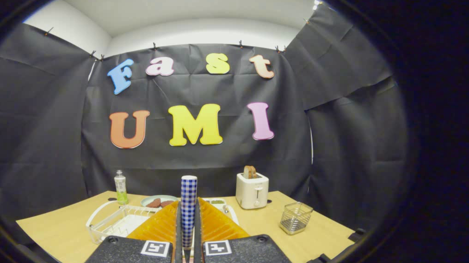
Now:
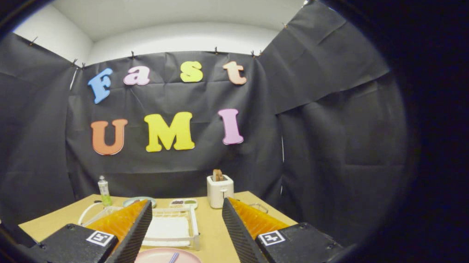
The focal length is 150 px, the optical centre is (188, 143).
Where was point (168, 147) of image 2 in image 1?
[193, 141]
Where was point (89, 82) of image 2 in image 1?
[109, 73]
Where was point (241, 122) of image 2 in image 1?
[271, 117]
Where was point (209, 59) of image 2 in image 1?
[235, 52]
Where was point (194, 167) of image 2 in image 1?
[221, 164]
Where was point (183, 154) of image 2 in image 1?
[210, 149]
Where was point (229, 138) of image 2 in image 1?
[259, 133]
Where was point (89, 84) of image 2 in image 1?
[109, 75]
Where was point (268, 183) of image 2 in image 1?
[297, 182]
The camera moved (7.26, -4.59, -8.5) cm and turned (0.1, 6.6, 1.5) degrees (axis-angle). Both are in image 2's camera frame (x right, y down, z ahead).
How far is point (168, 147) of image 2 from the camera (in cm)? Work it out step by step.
Same point in image 1: (193, 141)
Lens distortion: small
Corrected for the turn = (193, 141) rotated by (-0.1, -6.6, -1.5) degrees = (176, 141)
Parallax in x = 176 − 168 = 8 px, too small to triangulate
Depth ≈ 106.2 cm
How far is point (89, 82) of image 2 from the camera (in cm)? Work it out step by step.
Same point in image 1: (109, 73)
Lens distortion: too large to triangulate
Depth ≈ 104.6 cm
